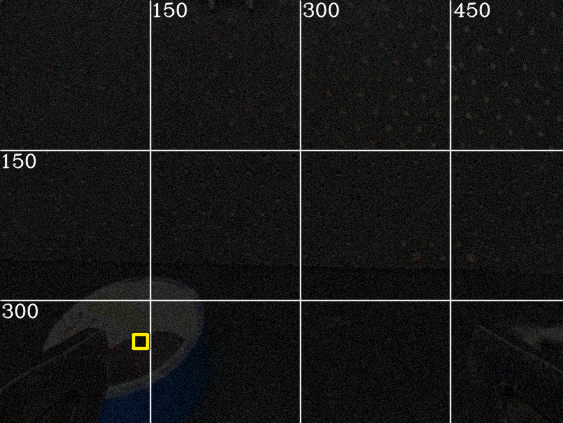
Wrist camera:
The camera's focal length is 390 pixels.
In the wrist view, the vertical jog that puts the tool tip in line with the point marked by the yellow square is 140 millimeters down.
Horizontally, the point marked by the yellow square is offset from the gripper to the left.
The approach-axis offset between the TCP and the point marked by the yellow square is 127 millimeters.
